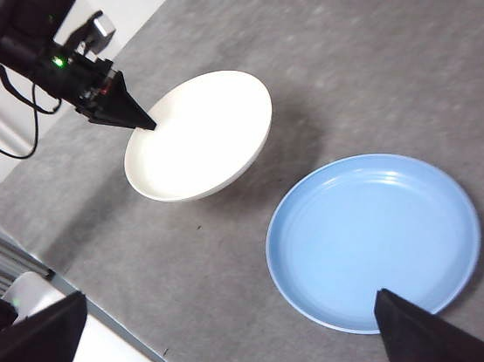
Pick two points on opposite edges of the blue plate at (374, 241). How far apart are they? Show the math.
Physical size ~ 20.0 cm
Edges: (271, 276), (473, 207)
Size in the image = sqrt((473 - 271)**2 + (276 - 207)**2) = 213 px
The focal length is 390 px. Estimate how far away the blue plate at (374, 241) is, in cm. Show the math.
Distance = focal length * physical size / size in the image = 390 * 20.0 / 213 = 36.6 cm
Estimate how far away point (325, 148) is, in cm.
49.6
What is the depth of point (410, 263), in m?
0.378
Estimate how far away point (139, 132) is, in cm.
50.8
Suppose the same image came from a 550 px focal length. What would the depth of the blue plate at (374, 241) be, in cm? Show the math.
Distance = focal length * physical size / size in the image = 550 * 20.0 / 213 = 51.6 cm
